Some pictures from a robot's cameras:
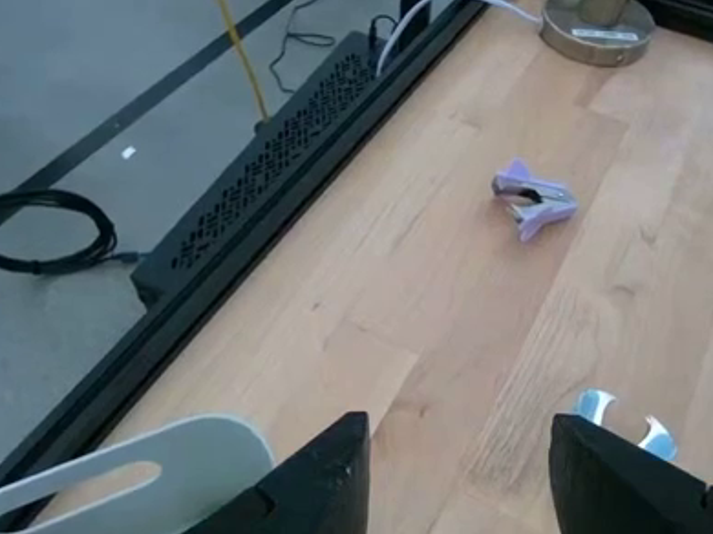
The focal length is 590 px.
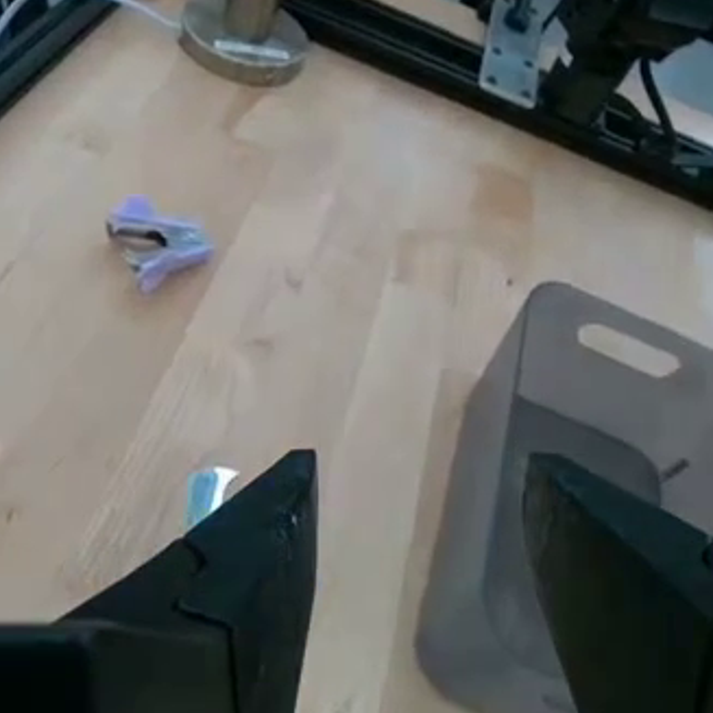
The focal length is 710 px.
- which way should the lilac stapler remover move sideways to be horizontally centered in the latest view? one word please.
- Right
